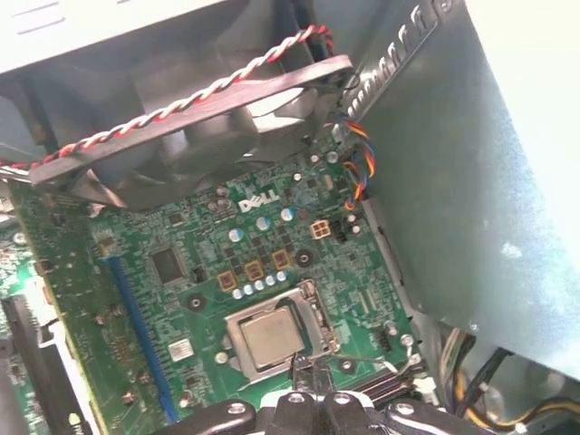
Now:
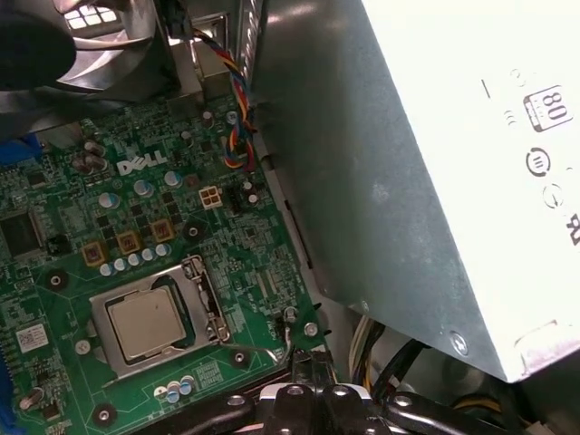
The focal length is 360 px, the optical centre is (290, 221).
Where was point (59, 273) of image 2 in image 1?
[198, 296]
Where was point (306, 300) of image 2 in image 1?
[402, 314]
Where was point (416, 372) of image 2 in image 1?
[501, 378]
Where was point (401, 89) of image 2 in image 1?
[549, 191]
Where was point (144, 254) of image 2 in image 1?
[268, 280]
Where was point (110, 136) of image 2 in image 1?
[231, 179]
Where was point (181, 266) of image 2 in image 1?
[298, 289]
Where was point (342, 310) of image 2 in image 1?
[431, 322]
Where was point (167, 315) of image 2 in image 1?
[288, 331]
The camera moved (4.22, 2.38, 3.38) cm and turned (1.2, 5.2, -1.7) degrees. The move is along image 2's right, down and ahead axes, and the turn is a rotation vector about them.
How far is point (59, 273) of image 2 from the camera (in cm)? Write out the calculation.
In image 1: (198, 296)
Lens distortion: small
Corrected for the turn = (198, 296) rotated by (-1.2, -5.2, 1.7) degrees = (159, 303)
Disparity in x = 159 - 59 = 100 px
Pixels from centre = 159 - 290 = -131 px
Depth = (focal length · move right - pixels from centre · move ahead) / disparity = (360 · 4.22 - (-131) · 3.38) / 100 = (1519.2 - (-442.78)) / 100 = 1961.98 / 100 = 19.6 cm
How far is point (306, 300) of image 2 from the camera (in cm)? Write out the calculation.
In image 1: (402, 314)
Lens distortion: small
Corrected for the turn = (402, 314) rotated by (-1.2, -5.2, 1.7) degrees = (365, 323)
Disparity in x = 365 - 306 = 59 px
Pixels from centre = 365 - 290 = 75 px
Depth = (focal length · move right - pixels from centre · move ahead) / disparity = (360 · 4.22 - 75 · 3.38) / 59 = (1519.2 - 253.5) / 59 = 1265.7 / 59 = 21.5 cm
